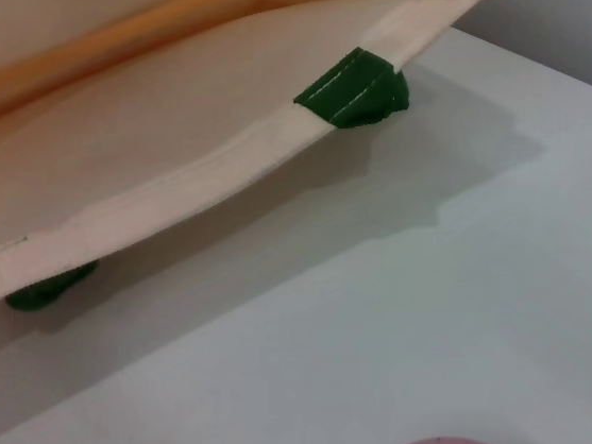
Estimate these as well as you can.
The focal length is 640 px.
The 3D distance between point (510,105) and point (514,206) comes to 3.1 inches.
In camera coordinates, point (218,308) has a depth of 10.5 inches.
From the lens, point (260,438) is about 8.8 inches away.
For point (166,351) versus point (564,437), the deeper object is point (166,351).
